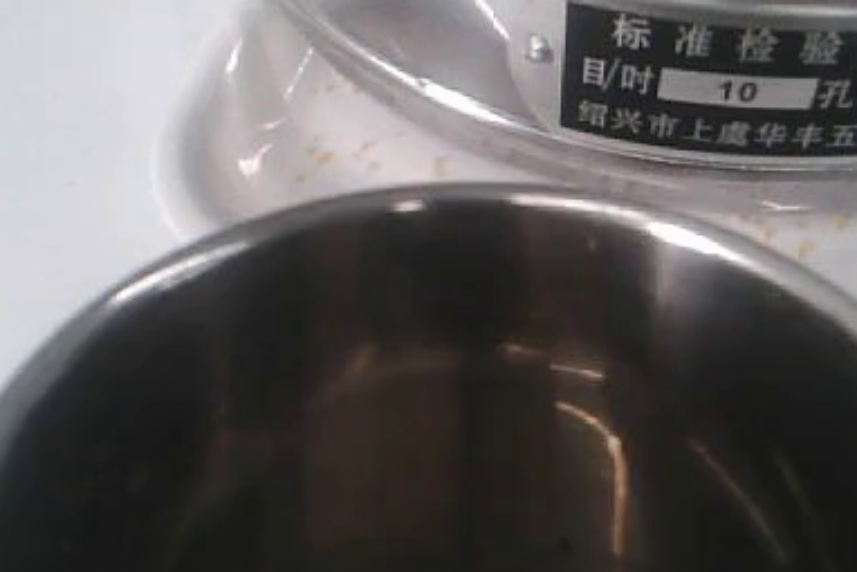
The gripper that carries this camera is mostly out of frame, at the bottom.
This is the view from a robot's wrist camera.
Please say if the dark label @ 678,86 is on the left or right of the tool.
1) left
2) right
2
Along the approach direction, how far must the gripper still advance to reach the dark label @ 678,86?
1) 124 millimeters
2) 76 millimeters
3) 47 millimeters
3
